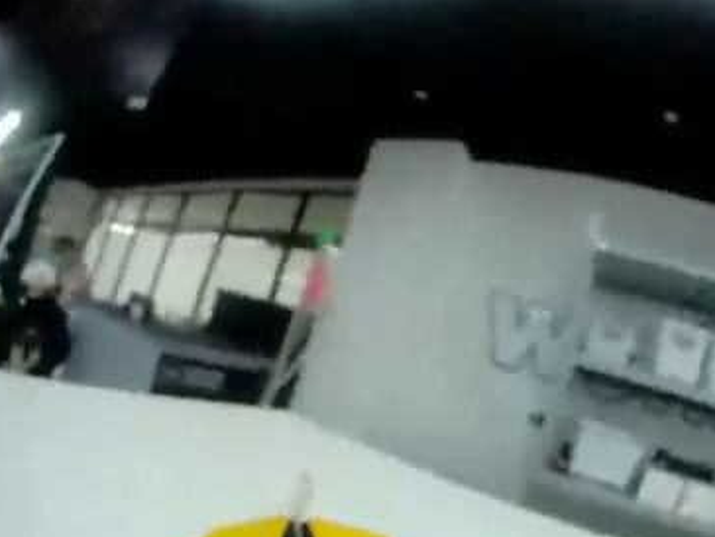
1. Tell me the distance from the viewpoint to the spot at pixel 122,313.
228.0 centimeters from the camera.
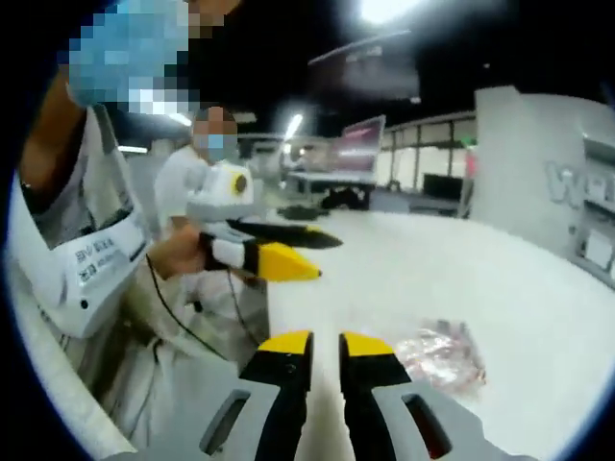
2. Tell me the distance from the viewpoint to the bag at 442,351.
14.1 centimeters from the camera.
